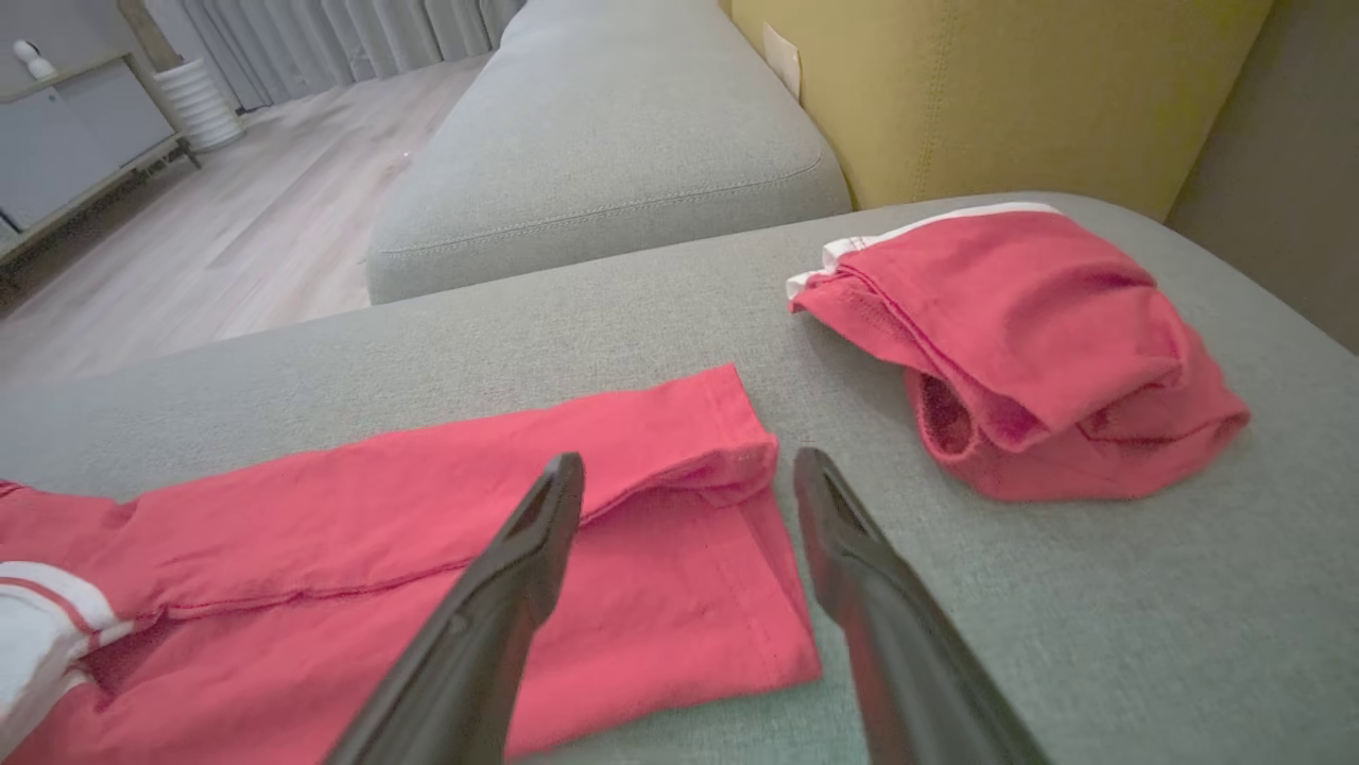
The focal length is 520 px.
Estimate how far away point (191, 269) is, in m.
1.512
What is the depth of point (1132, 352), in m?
0.183
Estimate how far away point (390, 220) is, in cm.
58.7
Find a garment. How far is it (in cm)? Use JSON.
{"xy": [1073, 400], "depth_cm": 16.8}
